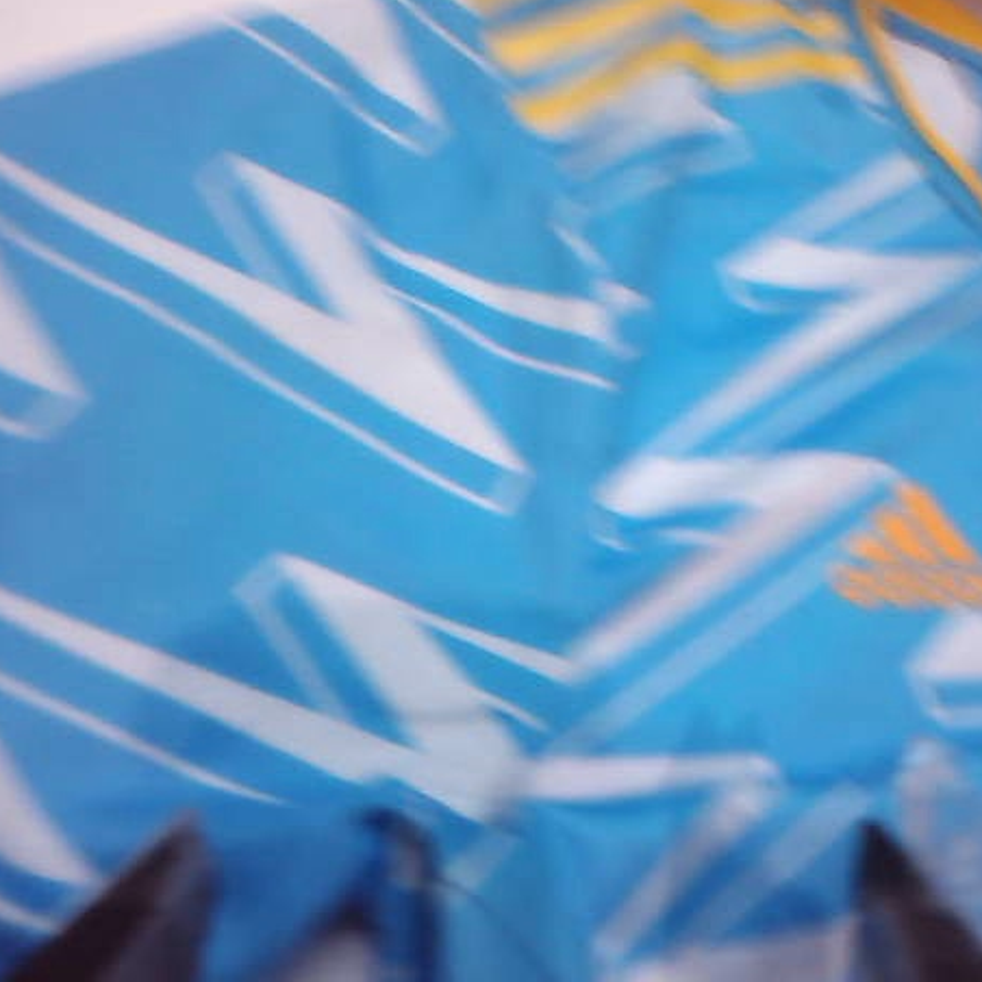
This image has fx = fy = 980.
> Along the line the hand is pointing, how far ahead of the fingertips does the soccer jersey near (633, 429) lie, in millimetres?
155
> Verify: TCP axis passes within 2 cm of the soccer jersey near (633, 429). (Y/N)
N.
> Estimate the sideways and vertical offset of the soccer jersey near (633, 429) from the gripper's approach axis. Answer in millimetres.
10 to the right; 33 down
